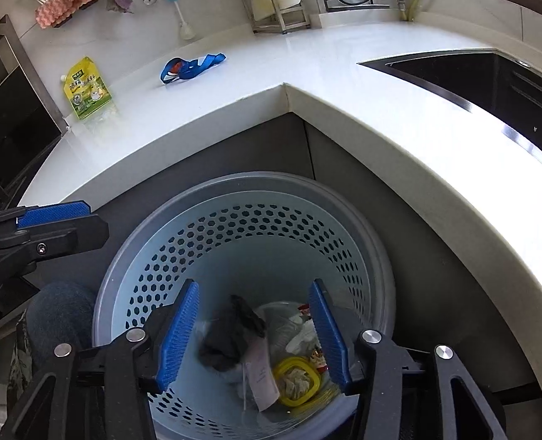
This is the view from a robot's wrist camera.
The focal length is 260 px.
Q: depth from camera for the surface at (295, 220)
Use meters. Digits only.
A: 0.277
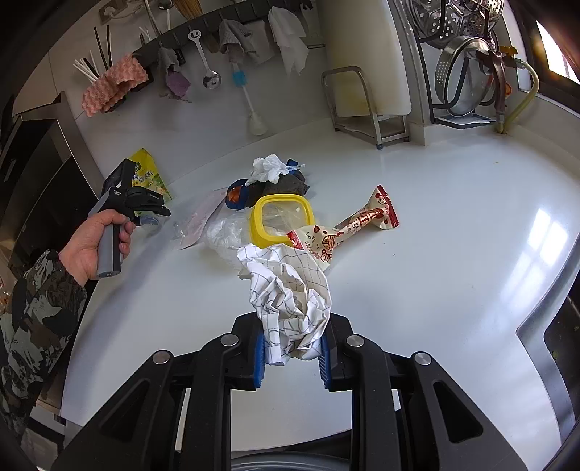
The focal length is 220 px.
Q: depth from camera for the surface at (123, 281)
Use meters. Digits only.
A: 0.318
